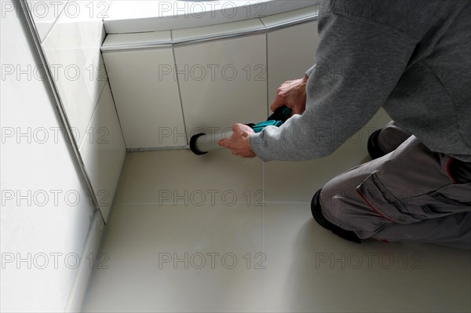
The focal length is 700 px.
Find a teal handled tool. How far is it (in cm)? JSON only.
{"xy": [213, 139], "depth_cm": 209.8}
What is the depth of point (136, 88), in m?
2.06
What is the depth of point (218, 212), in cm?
204.5
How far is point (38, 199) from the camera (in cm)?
161.6
